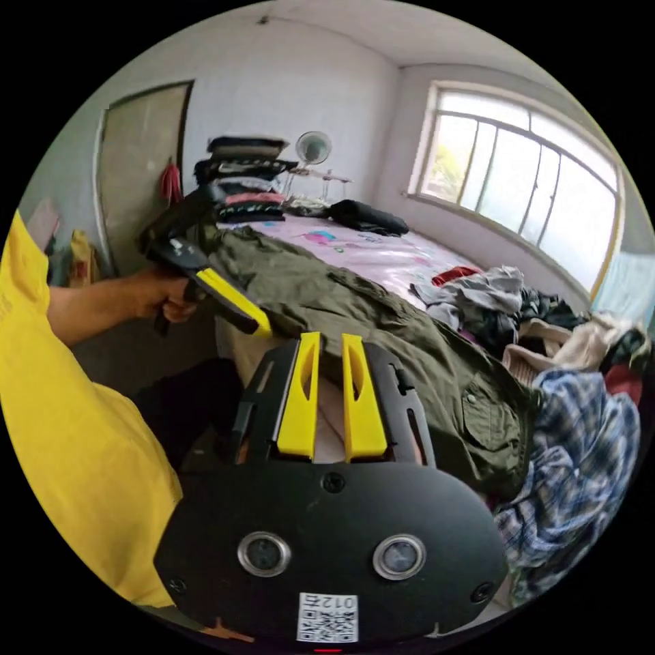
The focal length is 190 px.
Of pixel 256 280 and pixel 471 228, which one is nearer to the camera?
pixel 256 280

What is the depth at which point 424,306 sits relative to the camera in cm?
52.1

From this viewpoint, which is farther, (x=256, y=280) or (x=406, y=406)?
(x=256, y=280)

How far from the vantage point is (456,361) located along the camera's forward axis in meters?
0.313

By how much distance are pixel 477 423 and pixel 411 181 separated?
279.5cm

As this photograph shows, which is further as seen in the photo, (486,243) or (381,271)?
(486,243)

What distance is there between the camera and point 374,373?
8.6cm

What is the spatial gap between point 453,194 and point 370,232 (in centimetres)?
162.9

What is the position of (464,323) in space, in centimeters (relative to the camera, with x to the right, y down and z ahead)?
(41.0, -2.8, 48.2)

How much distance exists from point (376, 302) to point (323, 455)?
0.318m

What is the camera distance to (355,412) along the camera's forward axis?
6.9cm

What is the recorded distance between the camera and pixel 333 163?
174.9 cm

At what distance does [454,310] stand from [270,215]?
3.437 feet

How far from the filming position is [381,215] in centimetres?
122.4

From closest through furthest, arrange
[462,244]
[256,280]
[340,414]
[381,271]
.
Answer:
[340,414], [256,280], [381,271], [462,244]

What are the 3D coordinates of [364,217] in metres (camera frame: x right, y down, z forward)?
(0.268, -0.784, 1.162)

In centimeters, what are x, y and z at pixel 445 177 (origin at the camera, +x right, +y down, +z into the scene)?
(150.7, -193.1, 164.8)

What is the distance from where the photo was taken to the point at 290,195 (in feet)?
4.195

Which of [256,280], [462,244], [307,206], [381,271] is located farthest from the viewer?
[462,244]

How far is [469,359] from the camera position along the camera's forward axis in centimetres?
32.0

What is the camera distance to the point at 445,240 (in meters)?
1.820

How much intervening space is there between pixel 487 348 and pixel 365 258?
21.04 inches

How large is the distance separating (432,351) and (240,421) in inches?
13.06
